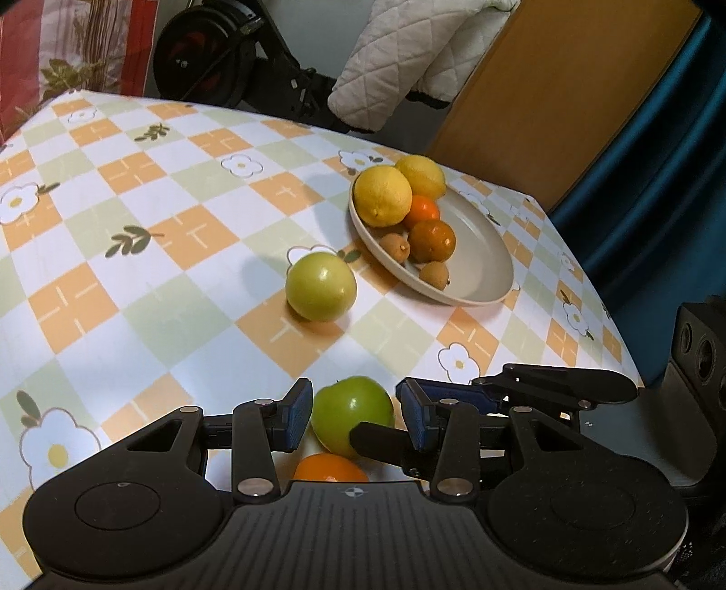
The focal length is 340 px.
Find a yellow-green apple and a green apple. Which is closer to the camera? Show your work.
Yellow-green apple: pixel (321, 287), depth ≈ 21.1 cm
Green apple: pixel (352, 415), depth ≈ 16.2 cm
Depths: 16.2 < 21.1
Answer: green apple
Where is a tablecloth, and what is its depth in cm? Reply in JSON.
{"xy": [136, 282], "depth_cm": 20.0}
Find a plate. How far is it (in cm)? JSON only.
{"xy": [481, 263], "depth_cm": 36.5}
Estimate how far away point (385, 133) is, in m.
1.238
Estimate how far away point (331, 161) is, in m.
0.380
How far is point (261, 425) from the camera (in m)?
0.088
